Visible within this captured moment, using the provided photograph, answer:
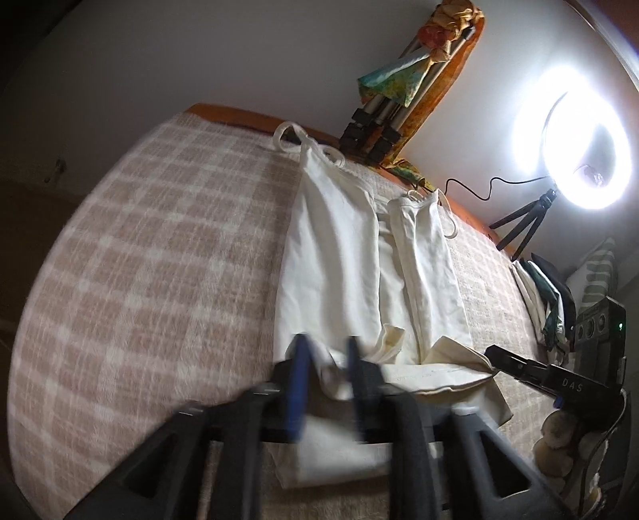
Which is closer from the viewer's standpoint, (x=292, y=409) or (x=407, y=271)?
(x=292, y=409)

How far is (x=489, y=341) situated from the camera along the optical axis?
24.8 centimetres

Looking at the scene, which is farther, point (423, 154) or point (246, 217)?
point (423, 154)

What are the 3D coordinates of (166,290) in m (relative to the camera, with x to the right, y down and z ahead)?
(-0.102, 0.010, 0.138)

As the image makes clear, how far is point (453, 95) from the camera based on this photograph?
26.9cm

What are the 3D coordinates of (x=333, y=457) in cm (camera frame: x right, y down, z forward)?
(0.7, 10.2, 11.0)

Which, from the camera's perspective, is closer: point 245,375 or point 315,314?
point 245,375

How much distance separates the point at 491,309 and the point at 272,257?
0.306 m

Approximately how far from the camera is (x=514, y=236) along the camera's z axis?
0.412 metres

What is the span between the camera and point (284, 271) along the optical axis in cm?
17.4

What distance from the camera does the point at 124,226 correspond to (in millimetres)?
143

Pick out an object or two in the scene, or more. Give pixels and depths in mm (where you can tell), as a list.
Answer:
- checked beige blanket [160, 260]: 146 mm
- black cable [469, 189]
- small tripod [533, 213]

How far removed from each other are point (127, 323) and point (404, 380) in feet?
0.580

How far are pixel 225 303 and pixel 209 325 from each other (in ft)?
0.064

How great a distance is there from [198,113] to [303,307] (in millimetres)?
319

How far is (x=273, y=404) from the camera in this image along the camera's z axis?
7.2 centimetres

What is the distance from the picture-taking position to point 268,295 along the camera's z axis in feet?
0.554

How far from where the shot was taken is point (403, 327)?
195 mm
